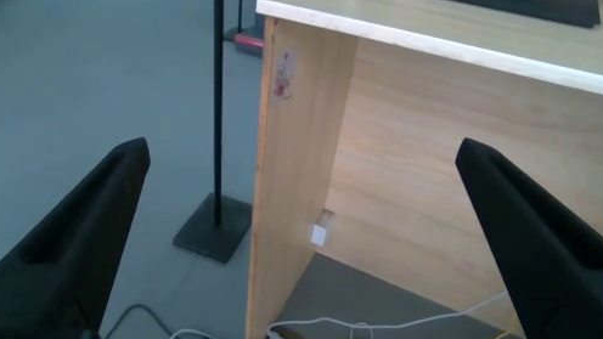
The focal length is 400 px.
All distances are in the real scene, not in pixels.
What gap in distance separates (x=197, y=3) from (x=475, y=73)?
296.8 cm

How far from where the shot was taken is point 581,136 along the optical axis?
2.757 feet

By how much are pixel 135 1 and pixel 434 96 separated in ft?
10.28

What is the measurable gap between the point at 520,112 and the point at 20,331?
0.95m

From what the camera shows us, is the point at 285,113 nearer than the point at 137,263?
Yes

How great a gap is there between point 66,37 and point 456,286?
2.88 meters

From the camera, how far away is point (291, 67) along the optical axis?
61.9 centimetres

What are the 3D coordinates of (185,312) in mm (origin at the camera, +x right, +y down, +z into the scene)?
(-351, 431, 1177)

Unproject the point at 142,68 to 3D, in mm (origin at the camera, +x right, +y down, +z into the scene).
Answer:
(-973, -613, 2369)

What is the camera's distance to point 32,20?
9.404 ft

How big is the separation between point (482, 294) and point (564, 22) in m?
0.81

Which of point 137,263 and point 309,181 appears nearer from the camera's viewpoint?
point 309,181

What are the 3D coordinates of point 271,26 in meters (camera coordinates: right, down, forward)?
(-0.042, -0.192, 0.532)

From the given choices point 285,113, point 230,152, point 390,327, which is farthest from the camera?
point 230,152

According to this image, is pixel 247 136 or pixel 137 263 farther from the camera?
pixel 247 136

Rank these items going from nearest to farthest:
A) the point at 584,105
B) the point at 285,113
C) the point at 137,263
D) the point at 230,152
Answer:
the point at 285,113 < the point at 584,105 < the point at 137,263 < the point at 230,152

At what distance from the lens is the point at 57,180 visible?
1633 mm

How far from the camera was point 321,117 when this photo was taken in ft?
2.77

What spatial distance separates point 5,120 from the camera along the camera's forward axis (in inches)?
76.09

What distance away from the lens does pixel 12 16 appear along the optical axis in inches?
115.04

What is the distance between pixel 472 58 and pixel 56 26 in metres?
3.23

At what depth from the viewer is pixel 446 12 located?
53.9 centimetres

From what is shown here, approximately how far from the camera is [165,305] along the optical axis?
1193 millimetres
